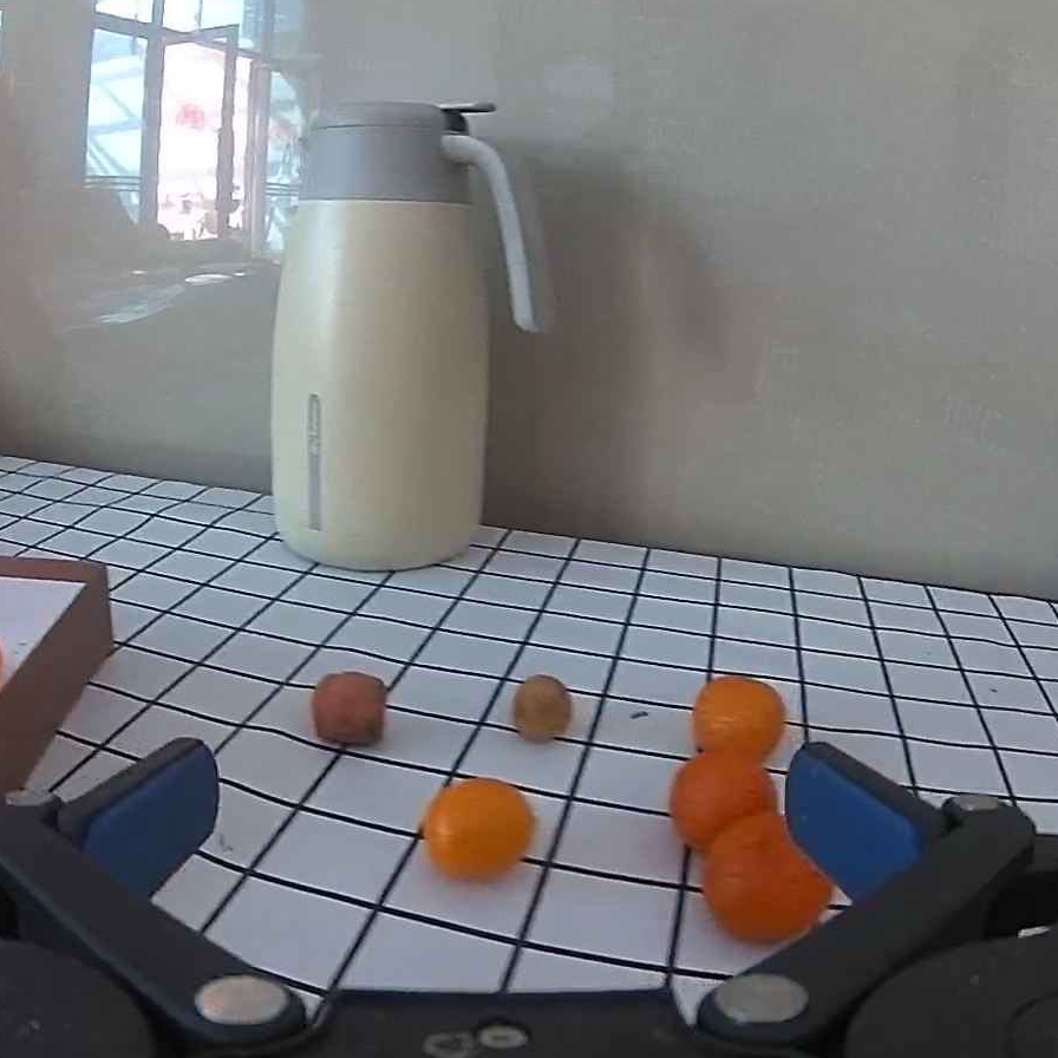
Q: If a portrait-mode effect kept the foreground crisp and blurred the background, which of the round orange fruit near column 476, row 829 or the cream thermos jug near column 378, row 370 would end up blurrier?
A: the cream thermos jug
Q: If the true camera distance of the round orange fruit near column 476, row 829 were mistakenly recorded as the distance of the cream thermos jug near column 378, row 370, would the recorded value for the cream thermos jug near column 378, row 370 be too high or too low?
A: too low
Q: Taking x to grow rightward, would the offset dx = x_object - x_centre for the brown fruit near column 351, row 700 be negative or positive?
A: negative
